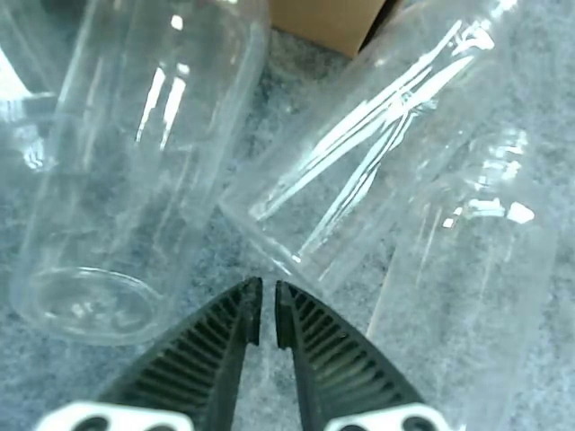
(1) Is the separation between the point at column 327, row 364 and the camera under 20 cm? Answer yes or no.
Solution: Yes.
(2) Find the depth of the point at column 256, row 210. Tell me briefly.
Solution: Somewhere near 13.5 cm.
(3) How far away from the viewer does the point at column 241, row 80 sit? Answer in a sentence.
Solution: I'd estimate 13.9 cm.
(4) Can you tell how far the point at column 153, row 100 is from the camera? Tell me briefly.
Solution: Roughly 13.5 cm from the viewpoint.
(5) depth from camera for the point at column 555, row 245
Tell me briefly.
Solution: About 14.5 cm.
